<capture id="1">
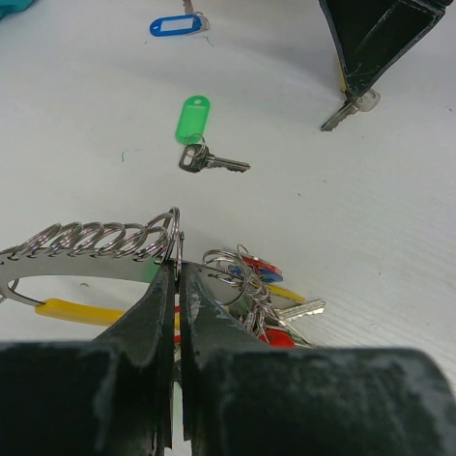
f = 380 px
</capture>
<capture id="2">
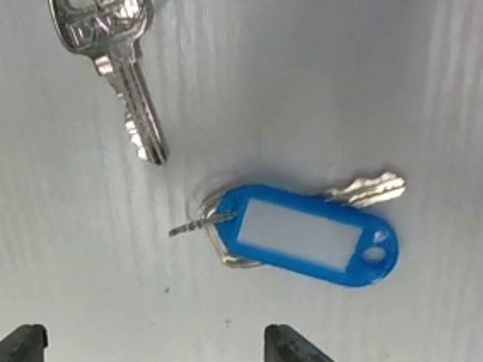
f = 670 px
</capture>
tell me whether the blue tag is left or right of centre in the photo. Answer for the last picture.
right
